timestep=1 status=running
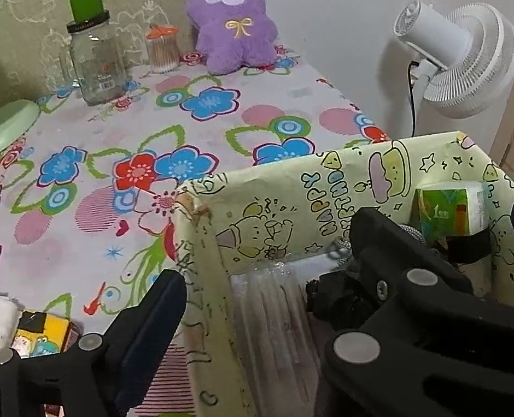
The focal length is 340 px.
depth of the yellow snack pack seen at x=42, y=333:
20.0 centimeters
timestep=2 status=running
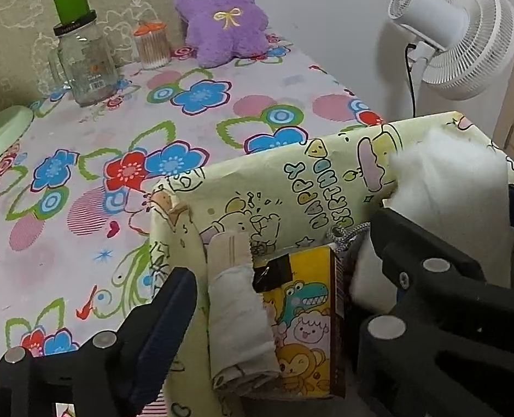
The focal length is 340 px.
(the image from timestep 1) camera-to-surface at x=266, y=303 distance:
21.9 centimeters
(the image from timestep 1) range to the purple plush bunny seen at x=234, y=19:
47.8 centimeters
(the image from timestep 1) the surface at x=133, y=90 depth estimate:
51.2 centimeters
